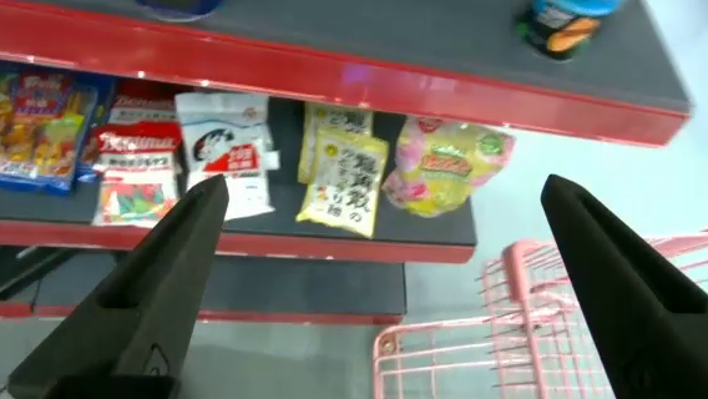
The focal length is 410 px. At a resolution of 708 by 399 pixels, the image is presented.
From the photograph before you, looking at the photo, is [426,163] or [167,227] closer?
[167,227]

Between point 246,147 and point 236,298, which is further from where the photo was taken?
point 236,298

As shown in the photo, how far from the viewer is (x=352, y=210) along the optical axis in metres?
0.717

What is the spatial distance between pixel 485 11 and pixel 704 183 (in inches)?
77.36

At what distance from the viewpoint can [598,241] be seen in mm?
94

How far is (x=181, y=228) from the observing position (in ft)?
0.312

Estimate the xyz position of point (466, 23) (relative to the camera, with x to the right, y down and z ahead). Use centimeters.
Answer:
(10.1, -15.8, 37.4)

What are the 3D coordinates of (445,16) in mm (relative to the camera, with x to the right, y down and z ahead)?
(82, -162, 371)

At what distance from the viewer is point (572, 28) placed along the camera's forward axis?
0.352 meters

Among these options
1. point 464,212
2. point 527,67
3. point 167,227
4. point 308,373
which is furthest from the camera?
point 308,373

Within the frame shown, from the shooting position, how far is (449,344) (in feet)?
3.810

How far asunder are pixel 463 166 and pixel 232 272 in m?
0.650

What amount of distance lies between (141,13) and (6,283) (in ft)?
2.960

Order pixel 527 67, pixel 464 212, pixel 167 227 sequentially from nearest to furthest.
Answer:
1. pixel 167 227
2. pixel 527 67
3. pixel 464 212

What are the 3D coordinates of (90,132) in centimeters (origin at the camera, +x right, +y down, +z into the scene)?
(-41.9, -10.6, 65.6)

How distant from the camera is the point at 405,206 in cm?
75.4

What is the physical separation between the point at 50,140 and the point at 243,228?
1.052 feet

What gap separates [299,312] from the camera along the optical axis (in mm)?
1035

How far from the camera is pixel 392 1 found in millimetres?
362

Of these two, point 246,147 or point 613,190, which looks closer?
point 246,147

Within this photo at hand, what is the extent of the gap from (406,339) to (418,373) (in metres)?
0.090

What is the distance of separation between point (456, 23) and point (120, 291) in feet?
1.202

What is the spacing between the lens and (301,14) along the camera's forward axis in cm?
32.5
